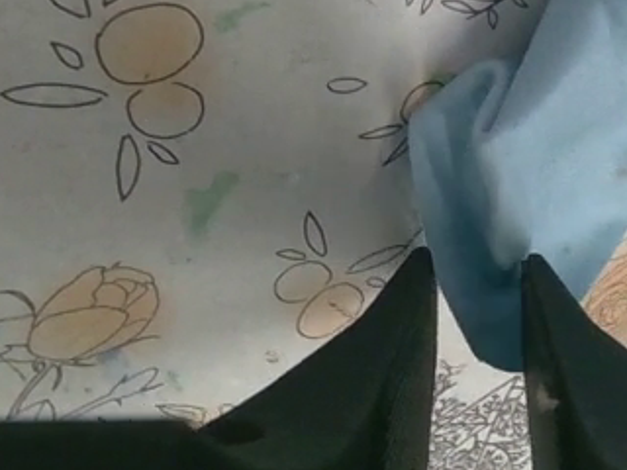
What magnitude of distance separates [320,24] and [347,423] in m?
0.058

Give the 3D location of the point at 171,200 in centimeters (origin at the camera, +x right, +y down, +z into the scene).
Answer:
(-1.9, -0.5, 12.5)

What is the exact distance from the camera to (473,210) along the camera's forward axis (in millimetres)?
131

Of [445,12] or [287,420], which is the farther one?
[445,12]

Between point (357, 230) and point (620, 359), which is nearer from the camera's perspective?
point (620, 359)

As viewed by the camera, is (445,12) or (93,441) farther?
(445,12)

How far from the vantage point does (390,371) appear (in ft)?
0.308

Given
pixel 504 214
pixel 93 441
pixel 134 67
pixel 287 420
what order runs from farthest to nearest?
pixel 504 214 > pixel 134 67 > pixel 287 420 > pixel 93 441

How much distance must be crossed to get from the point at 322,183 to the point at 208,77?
0.027m

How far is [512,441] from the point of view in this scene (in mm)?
206

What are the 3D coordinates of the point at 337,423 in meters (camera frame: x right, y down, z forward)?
(0.003, 0.017, 0.080)

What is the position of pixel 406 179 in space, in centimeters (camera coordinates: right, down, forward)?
(1.5, -0.9, 13.8)

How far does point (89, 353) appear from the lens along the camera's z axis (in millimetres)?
137

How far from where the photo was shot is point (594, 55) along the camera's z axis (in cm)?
11.8

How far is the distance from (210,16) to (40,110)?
0.076 ft

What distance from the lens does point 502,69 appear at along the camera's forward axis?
12.7 cm

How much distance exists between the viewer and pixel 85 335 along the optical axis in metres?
0.135

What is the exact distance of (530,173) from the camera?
5.13 inches

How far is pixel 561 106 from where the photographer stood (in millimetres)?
123

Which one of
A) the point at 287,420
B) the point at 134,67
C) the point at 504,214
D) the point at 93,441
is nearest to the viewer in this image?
the point at 93,441

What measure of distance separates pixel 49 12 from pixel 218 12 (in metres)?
0.019

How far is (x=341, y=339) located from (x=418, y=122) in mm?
39
